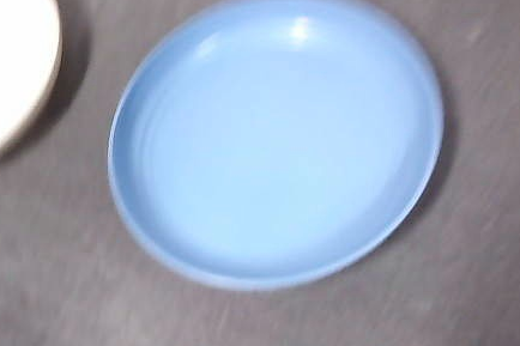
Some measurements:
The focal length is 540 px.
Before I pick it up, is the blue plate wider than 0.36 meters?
No.
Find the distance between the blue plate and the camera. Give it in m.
0.349 meters.
